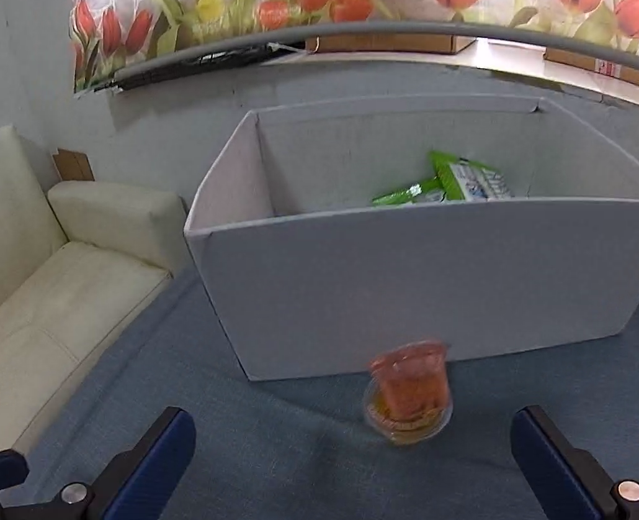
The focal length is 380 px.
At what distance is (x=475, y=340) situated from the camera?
0.721 feet

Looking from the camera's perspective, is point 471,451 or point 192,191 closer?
point 471,451

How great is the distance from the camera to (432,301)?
0.650ft

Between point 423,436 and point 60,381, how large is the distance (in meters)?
0.717

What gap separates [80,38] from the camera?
0.568 metres

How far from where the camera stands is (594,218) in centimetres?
16.2

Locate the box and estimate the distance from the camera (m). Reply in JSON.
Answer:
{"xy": [417, 276], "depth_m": 0.187}

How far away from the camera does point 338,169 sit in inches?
14.42

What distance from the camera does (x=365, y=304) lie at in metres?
0.199

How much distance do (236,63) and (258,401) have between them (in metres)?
0.515

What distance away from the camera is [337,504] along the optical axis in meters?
0.172

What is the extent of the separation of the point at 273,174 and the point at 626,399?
1.174 feet

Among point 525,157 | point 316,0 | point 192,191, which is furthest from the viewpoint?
point 192,191

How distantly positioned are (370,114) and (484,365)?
0.237m

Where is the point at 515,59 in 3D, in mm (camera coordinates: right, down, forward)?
(273, -299, 443)

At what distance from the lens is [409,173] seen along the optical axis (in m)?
0.365

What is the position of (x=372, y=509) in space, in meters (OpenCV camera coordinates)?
(0.026, 0.129, 0.167)

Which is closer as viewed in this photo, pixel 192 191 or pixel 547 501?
pixel 547 501

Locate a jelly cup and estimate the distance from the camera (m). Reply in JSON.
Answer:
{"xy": [408, 397], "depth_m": 0.172}
